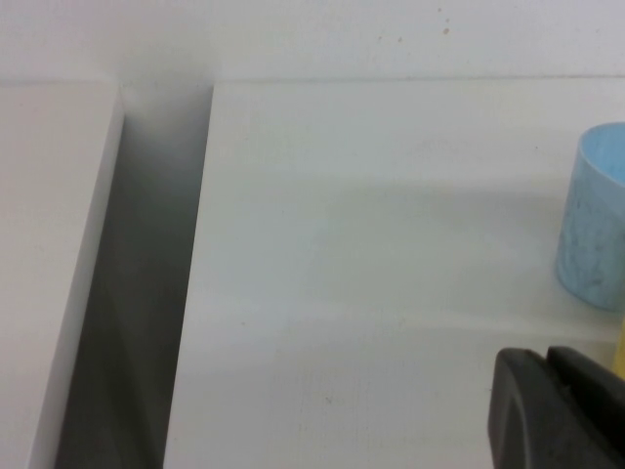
The picture puts the spot at 143,272 at a depth of 28 inches.
Seen from the camera, the light blue cup located at 596,220 lies at a depth of 12 inches.
For the spot at 588,159 versus the spot at 356,246, closer to the camera is the spot at 588,159.
As far as I can tell, the spot at 622,50 is 23 inches from the camera.
The distance between the lens and the spot at 449,21 is 22 inches.
The spot at 126,61 lies at roughly 22 inches from the camera.
The spot at 533,449 appears at a camera distance of 3 inches.
